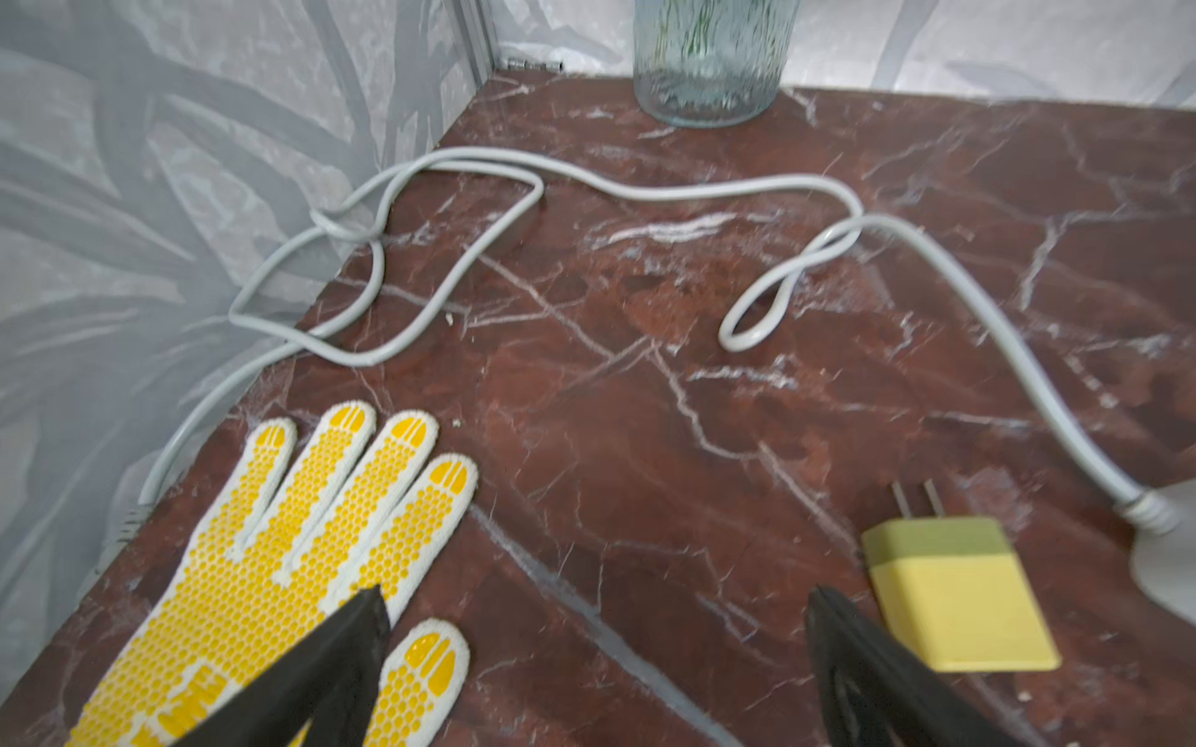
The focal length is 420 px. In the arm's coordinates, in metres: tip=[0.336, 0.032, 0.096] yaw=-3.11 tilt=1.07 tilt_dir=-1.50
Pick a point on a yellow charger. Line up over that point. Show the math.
Yellow charger: pixel (958, 601)
Going straight down, the gripper lands at: (611, 638)
Offset right in the picture ≈ 0.119 m
Offset up in the picture ≈ 0.007 m
Picture right, in the arm's axes = (cos(yaw), sin(yaw)) = (cos(-3.11), sin(-3.11)) = (-1.000, -0.032)
Picture up, in the arm's axes = (-sin(yaw), cos(yaw)) = (0.032, -1.000)
Move = offset right × picture right + offset up × picture up = 0.119 × (-1.000, -0.032) + 0.007 × (0.032, -1.000) = (-0.119, -0.011) m
Target = tip + move = (0.336, 0.032) + (-0.119, -0.011) = (0.217, 0.021) m
Distance to move = √((-0.119)² + (-0.011)²) = 0.120 m
Already lined up (within 0.02 m)? 0.120 ≥ 0.02, so no
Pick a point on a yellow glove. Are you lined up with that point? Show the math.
Yellow glove: pixel (271, 562)
Going straight down, the gripper lands at: (611, 638)
Offset right in the picture ≈ -0.150 m
Offset up in the picture ≈ 0.028 m
Picture right, in the arm's axes = (cos(yaw), sin(yaw)) = (cos(-3.11), sin(-3.11)) = (-1.000, -0.032)
Picture up, in the arm's axes = (-sin(yaw), cos(yaw)) = (0.032, -1.000)
Move = offset right × picture right + offset up × picture up = -0.150 × (-1.000, -0.032) + 0.028 × (0.032, -1.000) = (0.151, -0.023) m
Target = tip + move = (0.336, 0.032) + (0.151, -0.023) = (0.487, 0.009) m
Distance to move = √(0.151² + (-0.023)²) = 0.153 m
Lined up (within 0.02 m)? 0.153 ≥ 0.02, so no
